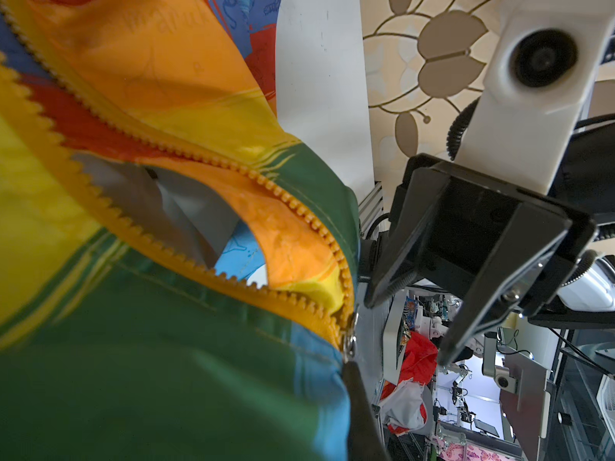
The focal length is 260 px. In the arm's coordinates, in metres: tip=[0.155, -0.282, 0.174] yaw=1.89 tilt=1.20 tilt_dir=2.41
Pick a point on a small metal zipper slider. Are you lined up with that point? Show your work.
Small metal zipper slider: at (349, 340)
Going straight down, the gripper lands at: (92, 320)
Error right in the picture: about 0.003 m
Error up in the picture: about 0.013 m (measured parallel to the ground, though from here the point appears below the landing spot)
Picture right, in the arm's axes = (cos(yaw), sin(yaw)) = (cos(1.89), sin(1.89)) = (-0.314, 0.949)
Picture up, in the arm's axes = (-sin(yaw), cos(yaw)) = (-0.949, -0.314)
Move = error right * picture right + error up * picture up = 0.003 * (-0.314, 0.949) + 0.013 * (-0.949, -0.314) = (-0.013, -0.001) m
New position = tip + move = (0.155, -0.282) + (-0.013, -0.001) = (0.142, -0.283) m
Distance to move = sqrt((-0.013)^2 + (-0.001)^2) = 0.013 m
Lined up (within 0.02 m)? 0.013 < 0.02, so yes
